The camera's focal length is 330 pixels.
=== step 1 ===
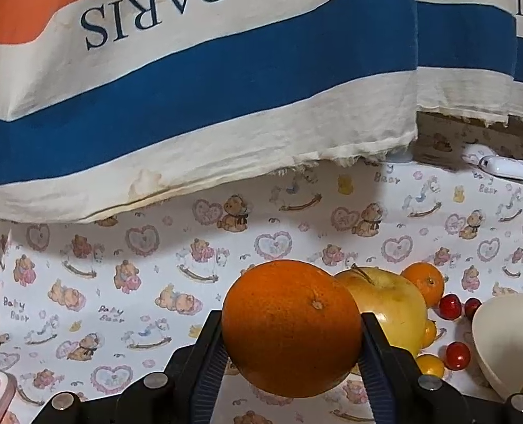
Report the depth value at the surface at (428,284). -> About 291 mm.
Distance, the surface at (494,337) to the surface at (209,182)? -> About 295 mm apart.
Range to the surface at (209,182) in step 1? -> Roughly 236 mm from the viewpoint.
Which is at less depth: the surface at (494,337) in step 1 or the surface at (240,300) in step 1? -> Closer: the surface at (240,300) in step 1
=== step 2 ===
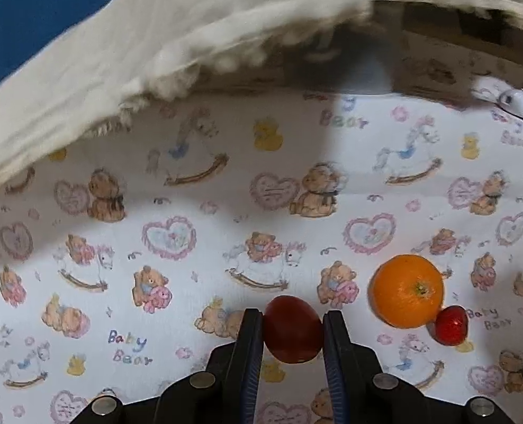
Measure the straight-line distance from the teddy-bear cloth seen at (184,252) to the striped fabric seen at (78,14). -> Estimated: 156 mm.
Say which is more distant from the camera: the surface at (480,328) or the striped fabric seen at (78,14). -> The surface at (480,328), by depth.
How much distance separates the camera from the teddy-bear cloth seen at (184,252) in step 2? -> Around 209 mm.
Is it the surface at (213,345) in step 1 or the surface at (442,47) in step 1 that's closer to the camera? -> The surface at (213,345) in step 1, it seems.
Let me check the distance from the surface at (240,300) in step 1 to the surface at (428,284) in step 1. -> It's about 263 mm.
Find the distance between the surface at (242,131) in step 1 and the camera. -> Estimated at 229 mm.
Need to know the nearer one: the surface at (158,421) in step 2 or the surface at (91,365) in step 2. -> The surface at (158,421) in step 2, I think.
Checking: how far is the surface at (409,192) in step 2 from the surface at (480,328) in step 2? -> Roughly 118 mm in a straight line.
